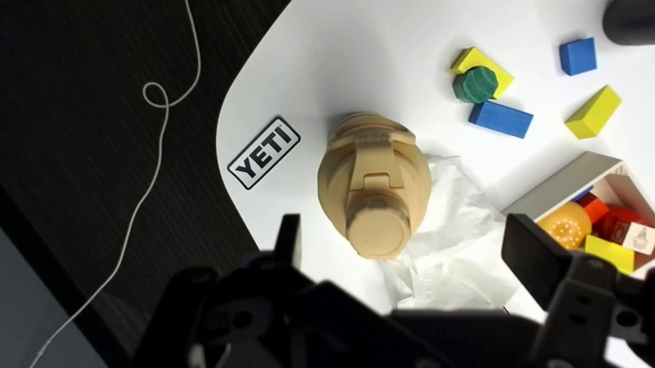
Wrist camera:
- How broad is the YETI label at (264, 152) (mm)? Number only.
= 44
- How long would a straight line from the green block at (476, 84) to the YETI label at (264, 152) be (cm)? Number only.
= 26.6
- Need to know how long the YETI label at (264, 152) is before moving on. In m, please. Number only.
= 0.102
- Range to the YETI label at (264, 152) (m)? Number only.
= 0.487
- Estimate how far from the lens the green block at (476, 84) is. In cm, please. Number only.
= 41.6
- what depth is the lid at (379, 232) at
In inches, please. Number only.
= 8.7
